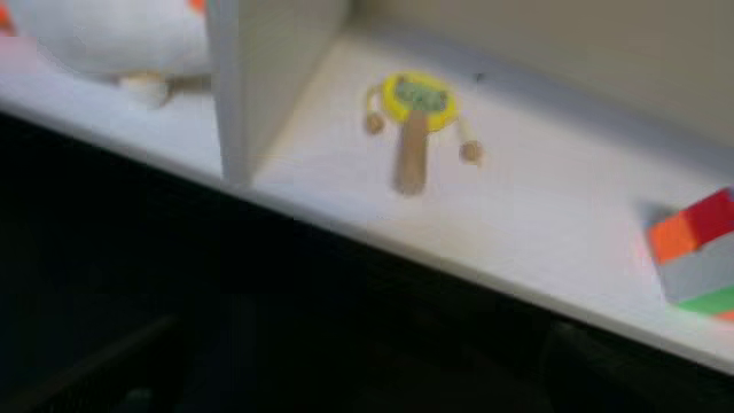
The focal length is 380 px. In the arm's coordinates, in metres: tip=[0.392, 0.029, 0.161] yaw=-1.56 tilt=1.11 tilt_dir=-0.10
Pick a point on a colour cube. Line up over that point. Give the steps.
Colour cube: at (697, 263)
Where the gripper would land: (311, 400)
Offset right in the image ~ 0.190 m
Offset up in the image ~ 0.062 m
Image right, in the arm's axes = (cos(yaw), sin(yaw)) = (cos(-1.56), sin(-1.56)) = (0.011, -1.000)
Image up, in the arm's axes = (-sin(yaw), cos(yaw)) = (1.000, 0.011)
Move = offset right * image right + offset up * image up = 0.190 * (0.011, -1.000) + 0.062 * (1.000, 0.011) = (0.064, -0.189) m
Goal = tip + move = (0.392, 0.029) + (0.064, -0.189) = (0.456, -0.160) m
Length of the move = sqrt(0.064**2 + (-0.189)**2) = 0.200 m
Lined up before moving (within 0.02 m)? 0.200 >= 0.02, so no
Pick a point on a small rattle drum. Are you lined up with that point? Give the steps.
Small rattle drum: at (415, 121)
Where the gripper would land: (311, 400)
Offset right in the image ~ 0.041 m
Offset up in the image ~ 0.147 m
Image right, in the arm's axes = (cos(yaw), sin(yaw)) = (cos(-1.56), sin(-1.56)) = (0.011, -1.000)
Image up, in the arm's axes = (-sin(yaw), cos(yaw)) = (1.000, 0.011)
Move = offset right * image right + offset up * image up = 0.041 * (0.011, -1.000) + 0.147 * (1.000, 0.011) = (0.147, -0.039) m
Goal = tip + move = (0.392, 0.029) + (0.147, -0.039) = (0.539, -0.010) m
Length of the move = sqrt(0.147**2 + (-0.039)**2) = 0.152 m
Lined up (within 0.02 m)? 0.152 >= 0.02, so no
